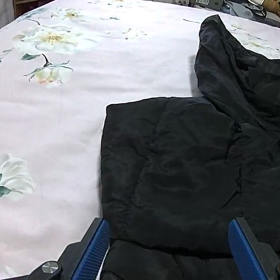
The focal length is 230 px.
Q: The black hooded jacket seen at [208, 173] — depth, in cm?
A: about 20.1 centimetres
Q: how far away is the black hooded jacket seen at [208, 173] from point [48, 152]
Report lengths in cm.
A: about 17.7 centimetres
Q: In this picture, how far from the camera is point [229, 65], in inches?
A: about 13.9 inches
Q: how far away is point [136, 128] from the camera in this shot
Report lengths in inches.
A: about 8.9 inches
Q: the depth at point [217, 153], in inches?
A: about 8.4 inches
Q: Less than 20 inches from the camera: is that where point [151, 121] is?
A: yes
